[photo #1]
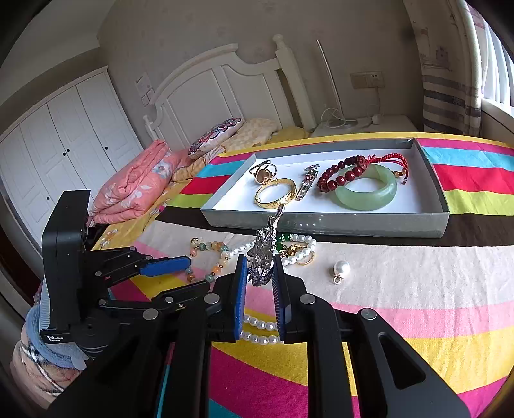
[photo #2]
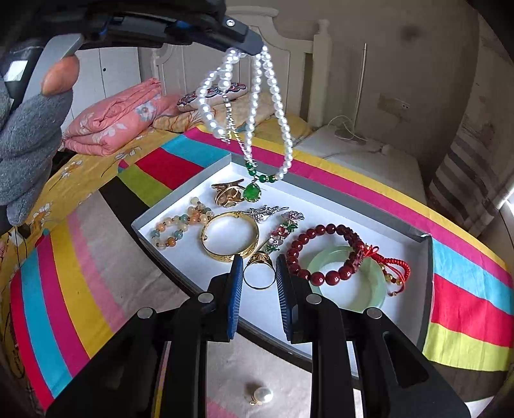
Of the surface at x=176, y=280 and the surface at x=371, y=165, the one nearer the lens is the surface at x=176, y=280.
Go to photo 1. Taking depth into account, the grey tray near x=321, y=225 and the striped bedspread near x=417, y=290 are 110 millimetres apart.
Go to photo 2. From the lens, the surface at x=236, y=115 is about 776 millimetres away.
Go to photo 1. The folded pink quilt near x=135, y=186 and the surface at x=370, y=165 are 1106 millimetres apart.
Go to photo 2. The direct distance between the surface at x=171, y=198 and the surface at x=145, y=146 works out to 747 millimetres.
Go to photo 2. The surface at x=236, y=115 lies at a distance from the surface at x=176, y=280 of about 772 millimetres.
